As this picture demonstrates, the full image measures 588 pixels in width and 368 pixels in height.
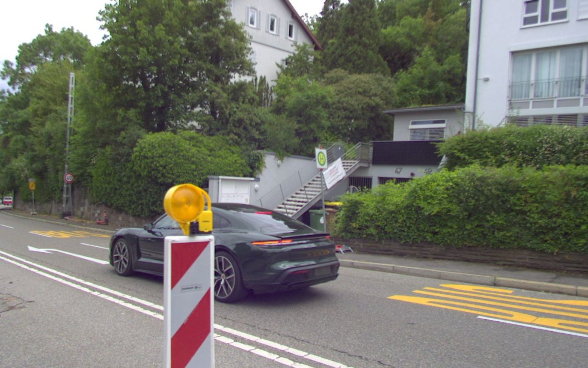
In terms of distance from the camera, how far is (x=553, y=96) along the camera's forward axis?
798 inches

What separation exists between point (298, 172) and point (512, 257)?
43.6 feet

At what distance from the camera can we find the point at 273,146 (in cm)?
2084

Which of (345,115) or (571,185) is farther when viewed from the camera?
(345,115)

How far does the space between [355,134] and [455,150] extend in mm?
10209

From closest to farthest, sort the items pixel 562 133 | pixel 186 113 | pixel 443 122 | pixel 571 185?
pixel 571 185 → pixel 562 133 → pixel 186 113 → pixel 443 122

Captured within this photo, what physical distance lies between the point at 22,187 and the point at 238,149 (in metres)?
29.4

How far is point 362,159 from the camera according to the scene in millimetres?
22028

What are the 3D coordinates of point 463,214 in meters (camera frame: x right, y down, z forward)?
(3.88, 0.68, 10.43)

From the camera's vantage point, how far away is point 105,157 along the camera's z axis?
21681mm

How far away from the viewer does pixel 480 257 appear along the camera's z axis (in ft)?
33.6

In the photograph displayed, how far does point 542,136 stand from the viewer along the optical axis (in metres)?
14.7

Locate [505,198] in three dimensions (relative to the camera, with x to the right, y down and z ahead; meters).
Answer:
(4.59, 0.31, 10.01)

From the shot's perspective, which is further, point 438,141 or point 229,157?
point 438,141

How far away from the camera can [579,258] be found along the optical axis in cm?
917

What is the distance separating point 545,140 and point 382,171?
843cm

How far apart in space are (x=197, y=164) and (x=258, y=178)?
3.22 m

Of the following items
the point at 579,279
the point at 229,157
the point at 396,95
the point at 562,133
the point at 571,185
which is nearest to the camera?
the point at 579,279

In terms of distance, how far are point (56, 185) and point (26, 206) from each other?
46.1 feet

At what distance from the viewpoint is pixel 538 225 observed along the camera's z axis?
31.6 feet

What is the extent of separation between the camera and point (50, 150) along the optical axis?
2866cm

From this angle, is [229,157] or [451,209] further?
[229,157]

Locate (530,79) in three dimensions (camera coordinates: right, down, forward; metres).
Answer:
(10.61, -4.59, 20.86)
